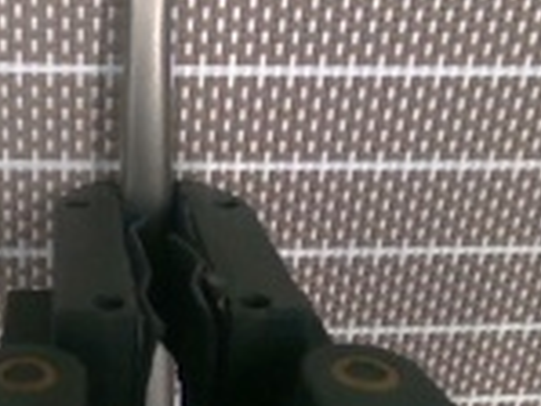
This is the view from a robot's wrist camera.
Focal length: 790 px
### How far is the spot at <38, 34> from where the picture was taken in cm?
9.4

### How far into the scene is the spot at <426, 222>, counting from the camera in cm?
11.8

### Please report the distance between the lens and the spot at <281, 219>. I need it in cm.
11.2

### How far off is the spot at <488, 382> from whoever took this picture in cm?
13.2

### Nearer to camera: the spot at <245, 121>, or the spot at <488, 335>?
spot at <245, 121>

